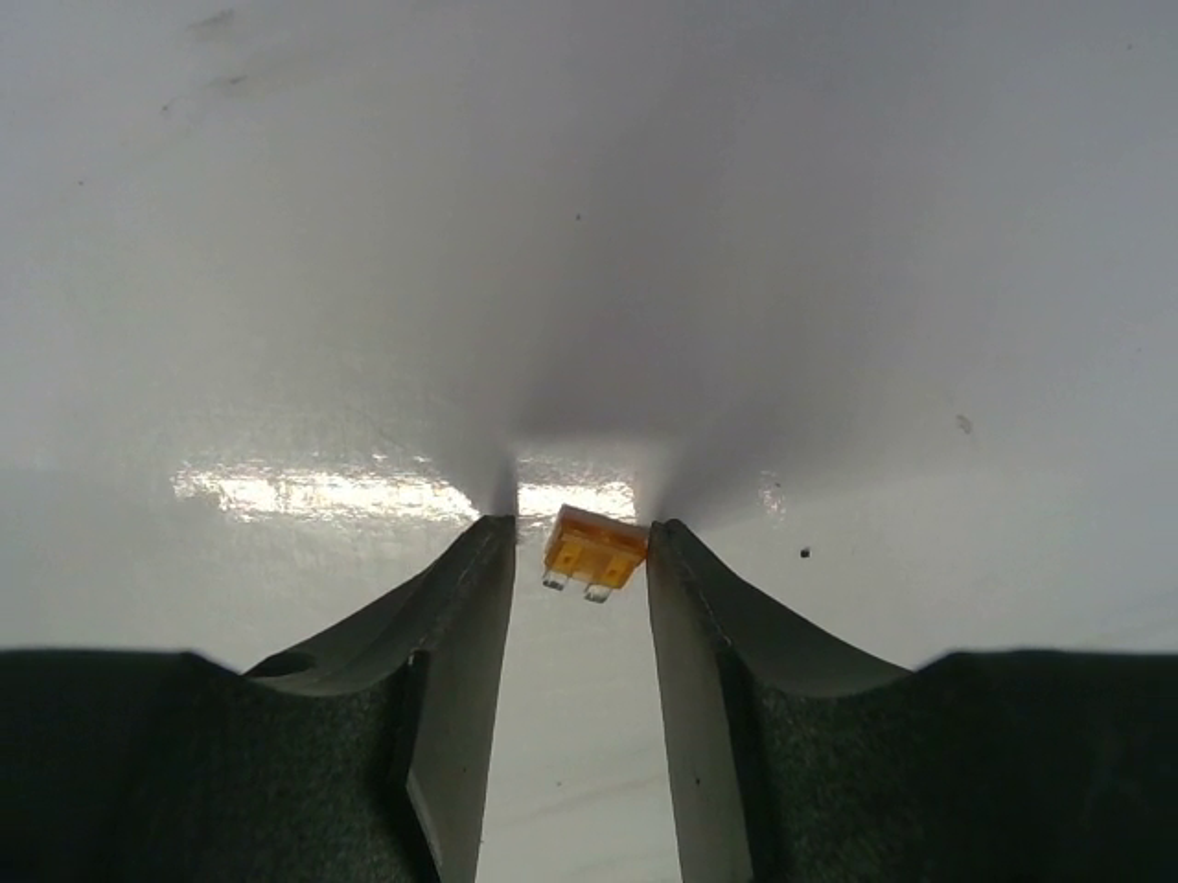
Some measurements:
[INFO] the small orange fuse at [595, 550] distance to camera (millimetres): 151
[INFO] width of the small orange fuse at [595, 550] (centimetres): 1.9
